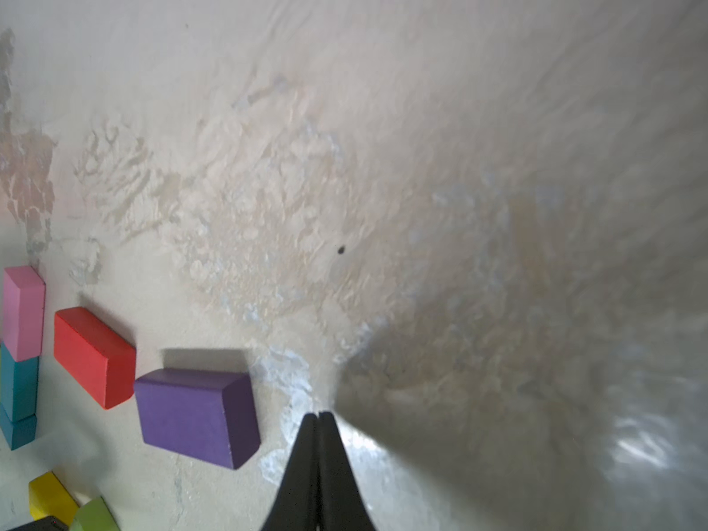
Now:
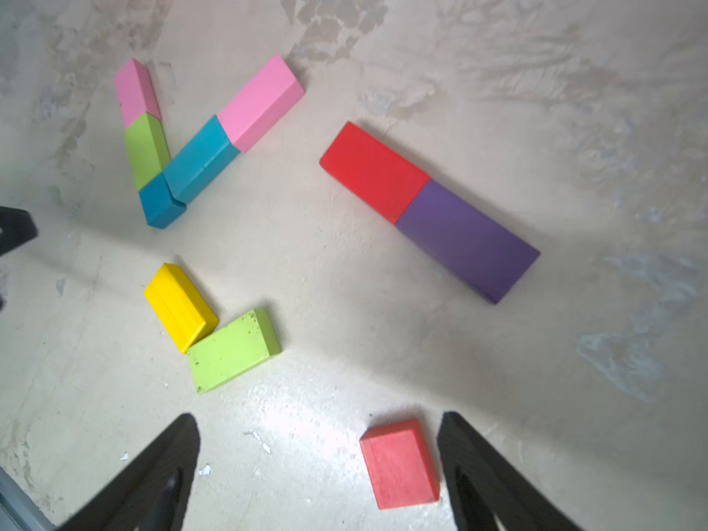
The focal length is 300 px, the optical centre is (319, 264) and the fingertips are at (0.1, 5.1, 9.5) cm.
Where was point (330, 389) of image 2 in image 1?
out of view
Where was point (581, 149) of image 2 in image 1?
[189, 263]
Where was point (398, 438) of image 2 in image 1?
out of view
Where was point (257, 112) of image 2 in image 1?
[16, 323]
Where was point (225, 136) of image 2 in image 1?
[11, 355]
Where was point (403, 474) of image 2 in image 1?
out of view
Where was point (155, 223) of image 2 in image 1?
[17, 444]
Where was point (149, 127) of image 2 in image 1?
out of view
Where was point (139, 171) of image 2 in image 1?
out of view
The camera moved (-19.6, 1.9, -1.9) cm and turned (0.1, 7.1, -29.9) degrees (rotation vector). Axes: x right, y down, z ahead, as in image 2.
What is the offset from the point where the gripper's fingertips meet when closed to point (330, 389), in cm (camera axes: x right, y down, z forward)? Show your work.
In image 1: out of view, so can't triangulate
Estimated depth: about 18.2 cm
Right of the camera: about 0.7 cm
Down from the camera: about 7.1 cm
From the fingertips = (right, down, depth) - fingertips = (0.7, 7.1, 18.2) - (0.1, 5.1, 9.5) = (0.6, 2.0, 8.7) cm
Is that point where the fingertips would close? no
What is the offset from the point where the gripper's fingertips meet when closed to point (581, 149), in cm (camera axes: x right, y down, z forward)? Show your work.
In image 1: (189, 263)
Lens distortion: small
Corrected for the turn = (189, 263) rotated by (-0.1, -7.1, 29.9) degrees = (163, 185)
Parallax in x = 163 - 581 = -418 px
Pixels from centre = 163 - 319 = -156 px
Depth = (focal length * move right - pixels from centre * move ahead) / parallax = (300 * (-19.6) - (-156) * (-1.9)) / (-418) = (-5880 - 296.4) / (-418) = -6176.4 / (-418) = 14.8 cm
Right of the camera: about 13.0 cm
Down from the camera: about -5.3 cm
From the fingertips = (right, down, depth) - fingertips = (13.0, -5.3, 14.8) - (0.1, 5.1, 9.5) = (12.9, -10.4, 5.3) cm
Is that point where the fingertips would close? no
